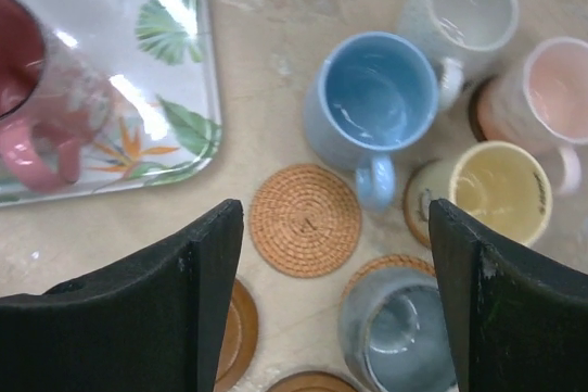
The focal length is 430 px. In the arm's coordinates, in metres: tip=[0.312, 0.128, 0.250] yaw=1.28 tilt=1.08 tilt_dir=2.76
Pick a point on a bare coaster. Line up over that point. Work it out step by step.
Bare coaster: at (299, 227)
Where the gripper would land: (294, 226)
Error right in the picture ≈ 0.004 m
Error up in the picture ≈ 0.000 m
Picture right, in the arm's axes = (cos(yaw), sin(yaw)) = (cos(1.28), sin(1.28)) = (0.287, 0.958)
Picture up, in the arm's axes = (-sin(yaw), cos(yaw)) = (-0.958, 0.287)
Move = error right × picture right + error up × picture up = 0.004 × (0.287, 0.958) + 0.000 × (-0.958, 0.287) = (0.001, 0.004) m
New position = tip + move = (0.312, 0.128) + (0.001, 0.004) = (0.313, 0.132) m
Length of the move = √(0.001² + 0.004²) = 0.004 m
Already lined up (within 0.02 m)? 0.004 < 0.02, so yes
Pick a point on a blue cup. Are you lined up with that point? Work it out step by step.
Blue cup: at (373, 102)
Where the gripper would land: (294, 226)
Error right in the picture ≈ 0.071 m
Error up in the picture ≈ 0.114 m
Picture right, in the arm's axes = (cos(yaw), sin(yaw)) = (cos(1.28), sin(1.28)) = (0.287, 0.958)
Picture up, in the arm's axes = (-sin(yaw), cos(yaw)) = (-0.958, 0.287)
Move = error right × picture right + error up × picture up = 0.071 × (0.287, 0.958) + 0.114 × (-0.958, 0.287) = (-0.089, 0.101) m
New position = tip + move = (0.312, 0.128) + (-0.089, 0.101) = (0.223, 0.229) m
Length of the move = √((-0.089)² + 0.101²) = 0.135 m
Lined up (within 0.02 m)? 0.135 ≥ 0.02, so no
